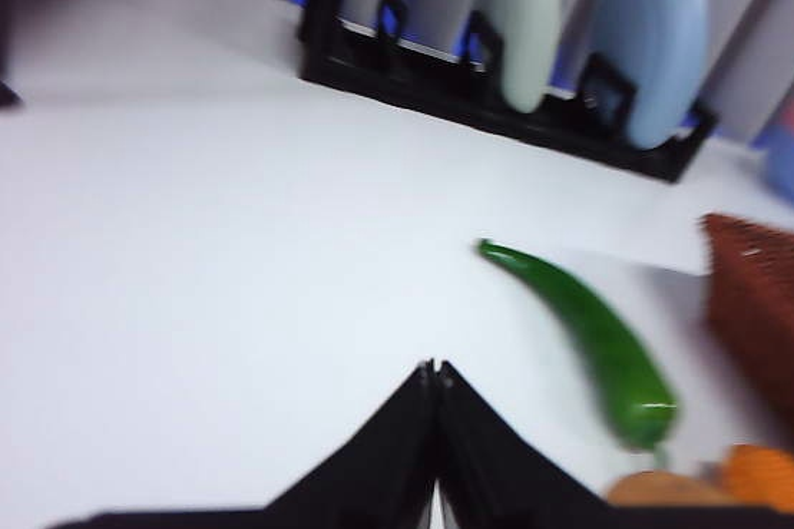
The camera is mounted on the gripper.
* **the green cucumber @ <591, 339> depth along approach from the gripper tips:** 195 mm.
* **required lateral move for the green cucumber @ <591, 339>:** Right.
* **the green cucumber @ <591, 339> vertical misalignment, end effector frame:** Down: 94 mm.
